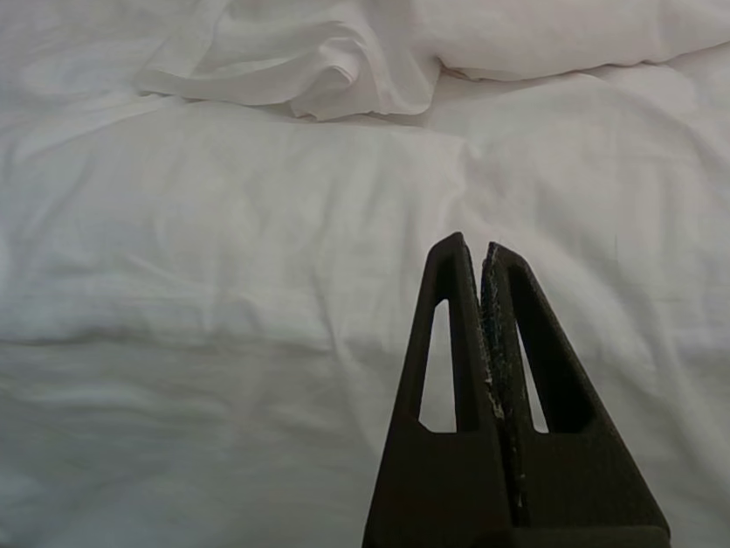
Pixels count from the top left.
depth to the spot at pixel 32,167 (cm): 34.2
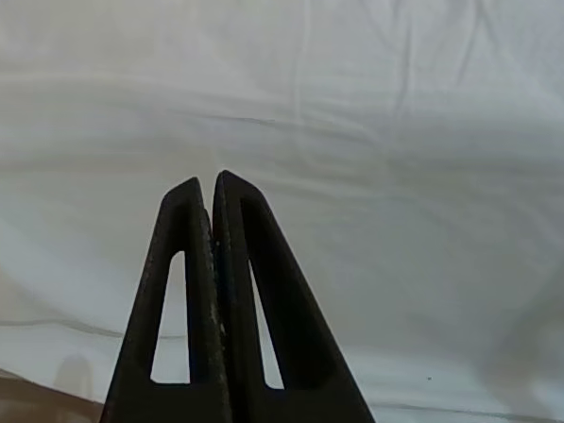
depth to the spot at pixel 457,132 (cm): 34.0
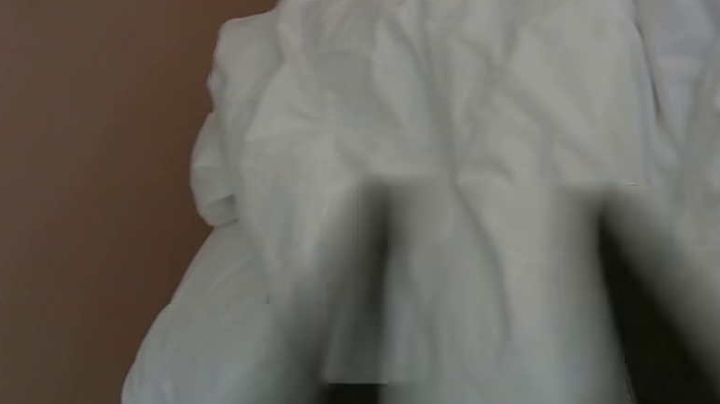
depth to the spot at pixel 250,46 (cm): 101.3
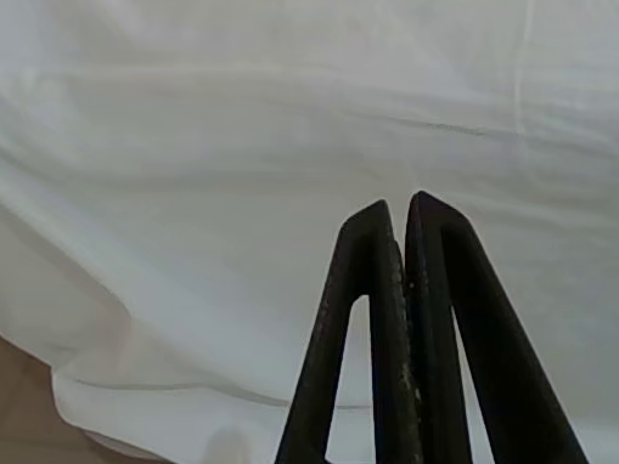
depth to the spot at pixel 501,55 (cm): 32.8
